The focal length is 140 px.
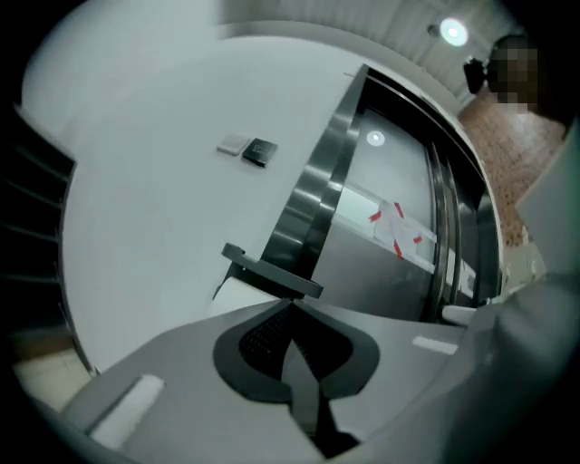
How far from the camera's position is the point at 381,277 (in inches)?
20.67

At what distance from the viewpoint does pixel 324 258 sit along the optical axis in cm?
52.6

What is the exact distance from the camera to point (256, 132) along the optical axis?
1.341 ft

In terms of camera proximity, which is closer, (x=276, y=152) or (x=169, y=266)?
(x=169, y=266)

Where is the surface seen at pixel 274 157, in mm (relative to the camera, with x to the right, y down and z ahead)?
(-50, -232, 395)

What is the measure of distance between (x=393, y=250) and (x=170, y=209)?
0.893m

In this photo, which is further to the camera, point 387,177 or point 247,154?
point 387,177

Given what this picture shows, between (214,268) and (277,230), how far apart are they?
191mm

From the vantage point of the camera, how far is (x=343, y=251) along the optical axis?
0.538 metres

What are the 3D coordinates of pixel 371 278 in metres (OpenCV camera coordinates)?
(0.347, 0.204, 0.521)

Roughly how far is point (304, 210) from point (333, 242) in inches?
11.24

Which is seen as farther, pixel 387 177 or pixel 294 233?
pixel 387 177

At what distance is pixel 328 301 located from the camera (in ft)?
1.611

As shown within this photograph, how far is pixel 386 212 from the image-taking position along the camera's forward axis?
59.7 cm

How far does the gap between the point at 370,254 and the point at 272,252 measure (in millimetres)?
467

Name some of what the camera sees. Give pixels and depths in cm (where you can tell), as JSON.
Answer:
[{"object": "roll", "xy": [237, 292]}, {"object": "holder", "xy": [272, 276], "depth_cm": 19.4}]

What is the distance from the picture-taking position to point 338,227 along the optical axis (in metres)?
0.558

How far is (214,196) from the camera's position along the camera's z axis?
0.353 meters
